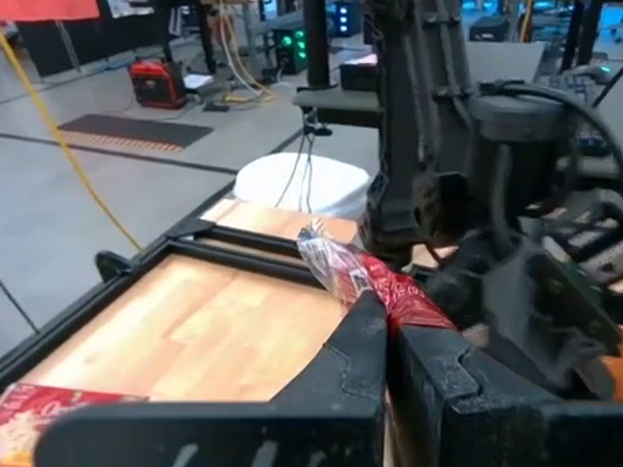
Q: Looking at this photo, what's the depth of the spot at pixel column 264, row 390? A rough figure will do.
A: 0.5 metres
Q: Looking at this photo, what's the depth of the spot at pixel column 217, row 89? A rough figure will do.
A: 4.4 metres
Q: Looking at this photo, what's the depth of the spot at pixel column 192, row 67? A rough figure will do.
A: 4.7 metres
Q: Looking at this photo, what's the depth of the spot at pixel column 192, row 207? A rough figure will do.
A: 2.7 metres
